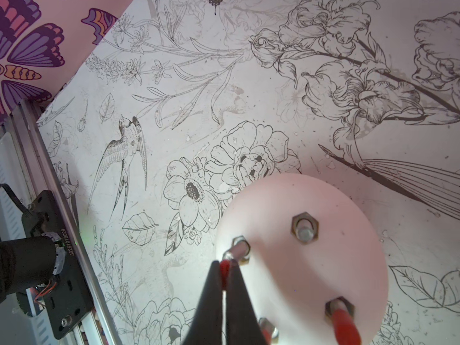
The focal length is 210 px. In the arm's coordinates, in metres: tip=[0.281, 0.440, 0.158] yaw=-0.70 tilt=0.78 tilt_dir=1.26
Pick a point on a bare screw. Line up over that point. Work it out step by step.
Bare screw: at (239, 249)
Going straight down, the gripper lands at: (241, 260)
Error right in the image: about 0.000 m
Error up in the image: about 0.006 m
Image right, in the arm's axes = (cos(yaw), sin(yaw)) = (cos(-0.70), sin(-0.70)) = (0.765, -0.644)
Image up, in the arm's axes = (-sin(yaw), cos(yaw)) = (0.644, 0.765)
Move = error right * image right + error up * image up = 0.000 * (0.765, -0.644) + 0.006 * (0.644, 0.765) = (0.004, 0.005) m
Goal = tip + move = (0.281, 0.440) + (0.004, 0.005) = (0.285, 0.445) m
Length of the move = sqrt(0.004^2 + 0.005^2) = 0.006 m
Lined up already (within 0.02 m)? 0.006 < 0.02, so yes
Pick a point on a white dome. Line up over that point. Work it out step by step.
White dome: at (335, 261)
Going straight down, the gripper lands at: (241, 260)
Error right in the image: about 0.049 m
Error up in the image: about 0.003 m
Image right, in the arm's axes = (cos(yaw), sin(yaw)) = (cos(-0.70), sin(-0.70)) = (0.765, -0.644)
Image up, in the arm's axes = (-sin(yaw), cos(yaw)) = (0.644, 0.765)
Move = error right * image right + error up * image up = 0.049 * (0.765, -0.644) + 0.003 * (0.644, 0.765) = (0.039, -0.029) m
Goal = tip + move = (0.281, 0.440) + (0.039, -0.029) = (0.320, 0.411) m
Length of the move = sqrt(0.039^2 + (-0.029)^2) = 0.049 m
Lined up already (within 0.02 m)? 0.049 >= 0.02, so no
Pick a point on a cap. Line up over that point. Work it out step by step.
Cap: at (345, 325)
Going straight down, the gripper lands at: (241, 260)
Error right in the image: about 0.049 m
Error up in the image: about -0.019 m
Image right, in the arm's axes = (cos(yaw), sin(yaw)) = (cos(-0.70), sin(-0.70)) = (0.765, -0.644)
Image up, in the arm's axes = (-sin(yaw), cos(yaw)) = (0.644, 0.765)
Move = error right * image right + error up * image up = 0.049 * (0.765, -0.644) + (-0.019) * (0.644, 0.765) = (0.025, -0.046) m
Goal = tip + move = (0.281, 0.440) + (0.025, -0.046) = (0.306, 0.394) m
Length of the move = sqrt(0.025^2 + (-0.046)^2) = 0.052 m
Lined up already (within 0.02 m)? 0.052 >= 0.02, so no
